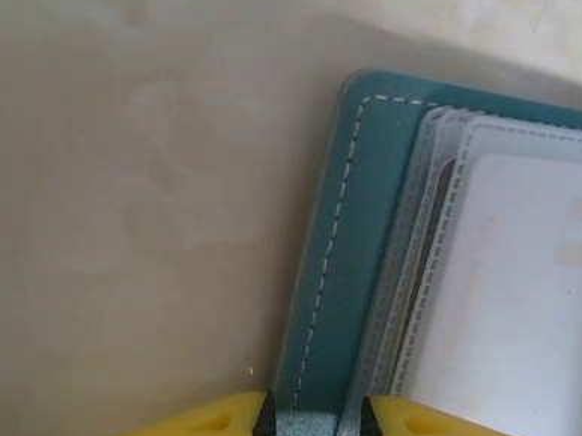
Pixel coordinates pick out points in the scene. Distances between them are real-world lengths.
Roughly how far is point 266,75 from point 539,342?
0.07m

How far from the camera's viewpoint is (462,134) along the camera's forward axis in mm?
83

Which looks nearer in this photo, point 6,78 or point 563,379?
point 6,78

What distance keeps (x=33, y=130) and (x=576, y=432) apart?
0.11 meters

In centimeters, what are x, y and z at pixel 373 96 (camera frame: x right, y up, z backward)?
(1.1, 1.7, -8.1)

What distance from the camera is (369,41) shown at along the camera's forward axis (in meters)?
0.09

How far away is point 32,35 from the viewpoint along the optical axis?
0.07m

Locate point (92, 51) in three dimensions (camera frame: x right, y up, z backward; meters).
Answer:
(-0.025, 0.021, -0.074)

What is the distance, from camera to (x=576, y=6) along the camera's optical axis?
95 millimetres

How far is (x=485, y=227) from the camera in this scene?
0.291 ft

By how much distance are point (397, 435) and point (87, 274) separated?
0.155 ft

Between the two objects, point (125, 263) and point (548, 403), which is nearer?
point (125, 263)

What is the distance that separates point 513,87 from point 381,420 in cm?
5.7

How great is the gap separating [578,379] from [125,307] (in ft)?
0.28

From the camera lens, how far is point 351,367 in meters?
0.09

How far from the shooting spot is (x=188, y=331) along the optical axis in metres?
0.09

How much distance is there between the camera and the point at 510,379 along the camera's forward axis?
0.10 meters

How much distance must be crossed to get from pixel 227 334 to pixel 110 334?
0.02m

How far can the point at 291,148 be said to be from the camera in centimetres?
8.7

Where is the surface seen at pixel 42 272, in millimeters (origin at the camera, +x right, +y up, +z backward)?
(-34, -7, -82)
